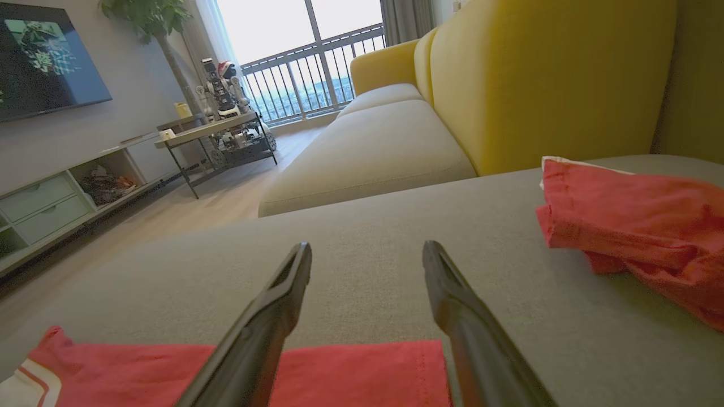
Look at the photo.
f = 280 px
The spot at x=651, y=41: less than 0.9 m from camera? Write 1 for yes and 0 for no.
1
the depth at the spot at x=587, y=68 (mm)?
459 mm
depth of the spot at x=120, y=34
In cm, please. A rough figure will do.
257 cm
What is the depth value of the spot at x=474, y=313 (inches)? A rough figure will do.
3 in
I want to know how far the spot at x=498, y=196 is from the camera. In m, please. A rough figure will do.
0.37 m
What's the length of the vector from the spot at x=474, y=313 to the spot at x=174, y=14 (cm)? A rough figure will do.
395 cm
